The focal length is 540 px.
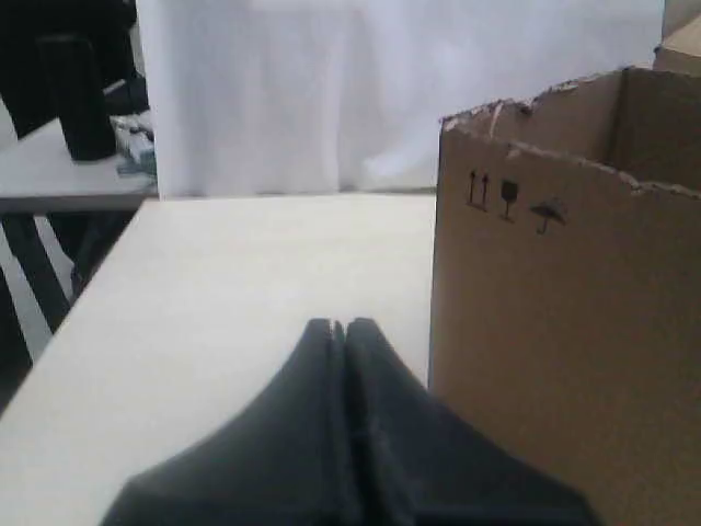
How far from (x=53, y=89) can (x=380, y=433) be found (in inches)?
36.16

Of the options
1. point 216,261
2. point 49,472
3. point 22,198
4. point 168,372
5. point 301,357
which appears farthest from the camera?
point 22,198

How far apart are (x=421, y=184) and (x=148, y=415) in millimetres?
450

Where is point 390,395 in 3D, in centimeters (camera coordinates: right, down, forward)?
(0.6, 2.4, 8.2)

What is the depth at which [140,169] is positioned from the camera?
0.816 m

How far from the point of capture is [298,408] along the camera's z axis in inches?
3.08

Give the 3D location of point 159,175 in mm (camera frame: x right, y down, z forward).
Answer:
(-248, -82, 710)

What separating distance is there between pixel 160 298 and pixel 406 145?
14.02 inches

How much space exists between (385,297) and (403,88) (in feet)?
0.918

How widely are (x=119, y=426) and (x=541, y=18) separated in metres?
0.585

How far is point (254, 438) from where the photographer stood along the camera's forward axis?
69 mm

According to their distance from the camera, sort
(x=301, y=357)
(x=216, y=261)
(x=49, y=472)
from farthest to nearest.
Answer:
(x=216, y=261)
(x=49, y=472)
(x=301, y=357)

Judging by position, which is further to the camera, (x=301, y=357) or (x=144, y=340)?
(x=144, y=340)

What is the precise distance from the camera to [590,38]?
2.053ft

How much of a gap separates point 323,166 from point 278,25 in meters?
0.177

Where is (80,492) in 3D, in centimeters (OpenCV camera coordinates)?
(-16.7, 15.9, 34.1)

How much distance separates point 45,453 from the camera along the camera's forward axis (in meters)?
0.368

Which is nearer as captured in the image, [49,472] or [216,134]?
[49,472]

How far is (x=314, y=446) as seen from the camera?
0.219 feet

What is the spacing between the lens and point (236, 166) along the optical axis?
27.71 inches

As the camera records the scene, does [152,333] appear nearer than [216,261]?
Yes

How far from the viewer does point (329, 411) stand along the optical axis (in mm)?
80

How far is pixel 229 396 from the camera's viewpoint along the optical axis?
0.406 meters
